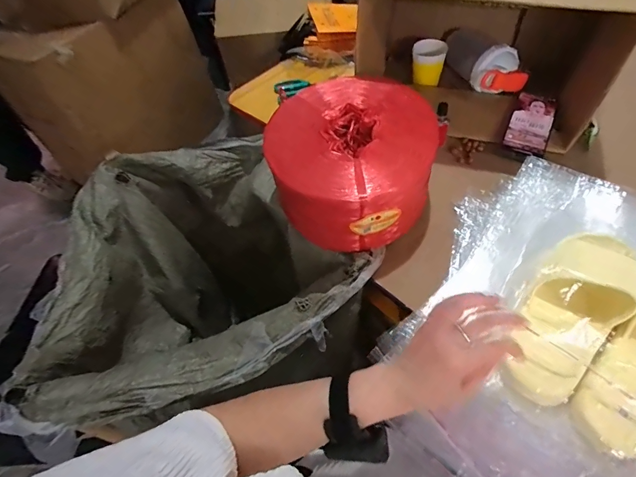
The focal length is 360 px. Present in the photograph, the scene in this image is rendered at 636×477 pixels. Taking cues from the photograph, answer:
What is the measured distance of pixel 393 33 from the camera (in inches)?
30.23

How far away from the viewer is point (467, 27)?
2.549 feet

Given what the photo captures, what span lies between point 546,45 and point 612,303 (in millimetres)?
600

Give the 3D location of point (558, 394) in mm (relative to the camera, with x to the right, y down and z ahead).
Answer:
(257, 167, 367)

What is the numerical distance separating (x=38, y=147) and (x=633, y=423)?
7.131ft

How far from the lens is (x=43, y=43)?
42.06 inches

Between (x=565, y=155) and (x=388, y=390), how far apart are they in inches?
21.26

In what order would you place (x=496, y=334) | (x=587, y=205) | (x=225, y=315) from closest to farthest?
(x=496, y=334), (x=587, y=205), (x=225, y=315)

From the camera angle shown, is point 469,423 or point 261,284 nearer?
point 469,423

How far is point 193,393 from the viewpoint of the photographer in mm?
526

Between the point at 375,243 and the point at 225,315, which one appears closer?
the point at 375,243

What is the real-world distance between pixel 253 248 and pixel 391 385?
1.848ft

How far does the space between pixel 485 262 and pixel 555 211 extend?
13.8cm

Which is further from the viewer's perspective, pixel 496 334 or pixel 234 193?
pixel 234 193

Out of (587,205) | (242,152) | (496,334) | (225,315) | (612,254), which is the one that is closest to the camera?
(496,334)

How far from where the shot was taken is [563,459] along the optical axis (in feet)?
1.18

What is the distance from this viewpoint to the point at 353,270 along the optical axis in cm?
53.1

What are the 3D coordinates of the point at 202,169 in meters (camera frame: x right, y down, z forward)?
(-0.230, -0.140, 0.746)

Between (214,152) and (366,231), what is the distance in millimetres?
405

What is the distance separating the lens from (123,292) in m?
0.65

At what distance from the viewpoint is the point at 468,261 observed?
1.614 feet

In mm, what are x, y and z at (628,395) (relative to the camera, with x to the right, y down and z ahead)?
(319, 161, 347)

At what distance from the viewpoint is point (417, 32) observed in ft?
2.56
